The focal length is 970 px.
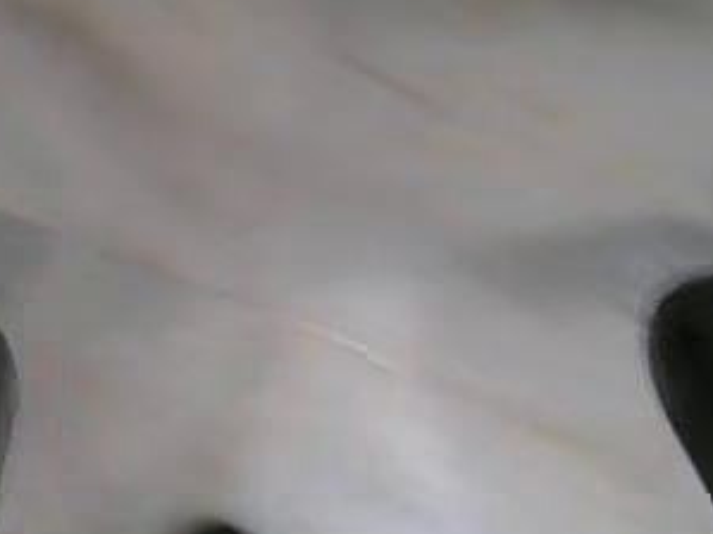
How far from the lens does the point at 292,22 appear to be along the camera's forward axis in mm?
761

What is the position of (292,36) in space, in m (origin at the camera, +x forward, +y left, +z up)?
(0.758, 0.052, 0.179)

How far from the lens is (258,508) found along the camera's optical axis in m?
0.613

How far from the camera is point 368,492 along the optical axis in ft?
2.052

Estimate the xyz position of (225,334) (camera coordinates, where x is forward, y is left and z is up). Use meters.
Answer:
(0.649, 0.090, -0.047)

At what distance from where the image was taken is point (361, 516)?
0.621 metres

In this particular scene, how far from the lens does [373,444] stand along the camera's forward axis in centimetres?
63.4

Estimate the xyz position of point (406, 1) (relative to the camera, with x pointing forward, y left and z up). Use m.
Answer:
(0.782, -0.037, 0.210)

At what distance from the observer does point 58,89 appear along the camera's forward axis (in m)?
0.726

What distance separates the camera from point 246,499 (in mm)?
613

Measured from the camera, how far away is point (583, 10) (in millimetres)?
807

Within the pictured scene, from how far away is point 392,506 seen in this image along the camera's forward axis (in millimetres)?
625
